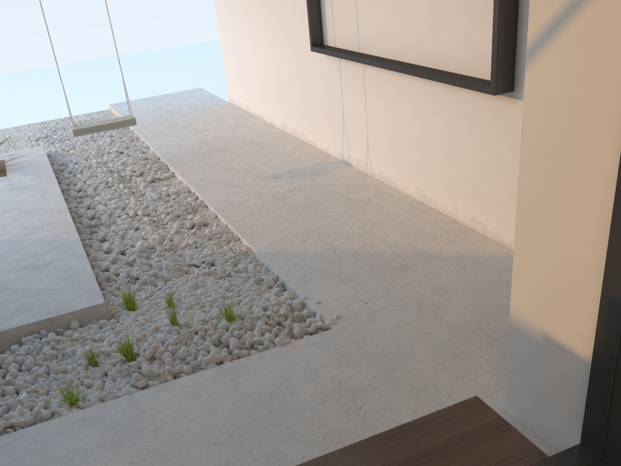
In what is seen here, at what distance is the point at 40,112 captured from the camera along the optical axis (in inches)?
439

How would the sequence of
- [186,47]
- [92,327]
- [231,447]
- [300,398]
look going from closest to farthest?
[231,447] < [300,398] < [92,327] < [186,47]

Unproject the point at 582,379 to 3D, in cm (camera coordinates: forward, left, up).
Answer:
(180, -75, -40)

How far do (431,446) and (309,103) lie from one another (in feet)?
12.0

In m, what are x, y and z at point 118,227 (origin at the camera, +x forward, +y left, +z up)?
(4.23, 1.22, 0.03)

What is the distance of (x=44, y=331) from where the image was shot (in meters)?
2.95

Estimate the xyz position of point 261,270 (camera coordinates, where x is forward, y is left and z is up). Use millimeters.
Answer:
(3405, 255, -191)

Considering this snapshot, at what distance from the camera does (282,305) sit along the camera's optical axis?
2.97 m

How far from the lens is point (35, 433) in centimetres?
229

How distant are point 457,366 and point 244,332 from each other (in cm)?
92

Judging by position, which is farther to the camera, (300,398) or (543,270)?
(300,398)

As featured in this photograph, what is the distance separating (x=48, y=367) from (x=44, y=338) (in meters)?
0.29

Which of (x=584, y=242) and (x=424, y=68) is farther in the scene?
(x=424, y=68)

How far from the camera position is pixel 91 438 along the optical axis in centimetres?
224

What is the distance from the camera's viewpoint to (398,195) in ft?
13.5

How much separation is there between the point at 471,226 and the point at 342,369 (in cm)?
143

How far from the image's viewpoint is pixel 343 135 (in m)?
4.76

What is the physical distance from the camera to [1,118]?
11016mm

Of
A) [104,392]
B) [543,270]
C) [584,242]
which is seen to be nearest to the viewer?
[584,242]

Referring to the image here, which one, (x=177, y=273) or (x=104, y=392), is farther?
(x=177, y=273)

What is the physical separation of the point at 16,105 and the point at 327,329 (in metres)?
10.9

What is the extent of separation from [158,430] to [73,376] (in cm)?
61

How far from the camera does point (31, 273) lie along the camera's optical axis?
3424 mm
